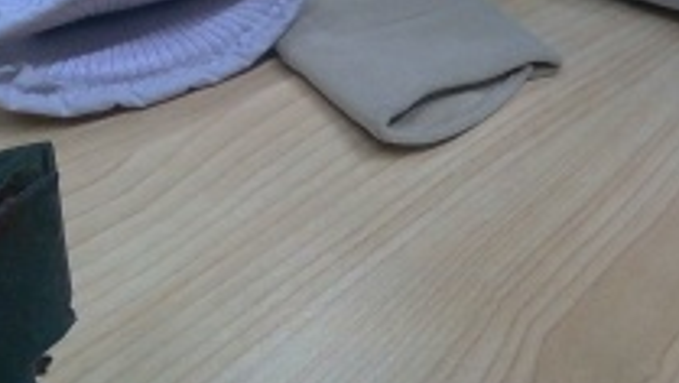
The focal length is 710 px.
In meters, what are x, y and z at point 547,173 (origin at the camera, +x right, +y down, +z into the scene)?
(0.060, -0.005, 0.205)

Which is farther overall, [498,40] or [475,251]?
[498,40]

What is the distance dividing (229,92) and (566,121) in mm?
110

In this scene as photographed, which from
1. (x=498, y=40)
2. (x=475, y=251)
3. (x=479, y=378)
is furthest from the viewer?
(x=498, y=40)

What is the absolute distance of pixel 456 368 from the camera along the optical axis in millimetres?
154

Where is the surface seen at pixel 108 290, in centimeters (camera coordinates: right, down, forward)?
(-5.4, 2.3, 16.8)

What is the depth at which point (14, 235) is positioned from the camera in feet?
0.251

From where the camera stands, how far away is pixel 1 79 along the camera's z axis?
0.207m

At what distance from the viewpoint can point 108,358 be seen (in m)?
0.153

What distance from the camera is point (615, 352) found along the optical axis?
0.516 feet

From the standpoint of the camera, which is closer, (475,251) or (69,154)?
(475,251)

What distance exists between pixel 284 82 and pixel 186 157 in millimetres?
49

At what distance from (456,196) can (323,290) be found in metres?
0.050

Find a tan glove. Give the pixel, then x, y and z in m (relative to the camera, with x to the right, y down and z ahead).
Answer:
(384, 30), at (0.017, -0.059, 0.257)

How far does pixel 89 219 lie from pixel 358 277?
0.239ft

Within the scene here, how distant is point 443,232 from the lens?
185mm

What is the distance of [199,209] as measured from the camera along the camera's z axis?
19.0cm

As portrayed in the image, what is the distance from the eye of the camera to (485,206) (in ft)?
0.635
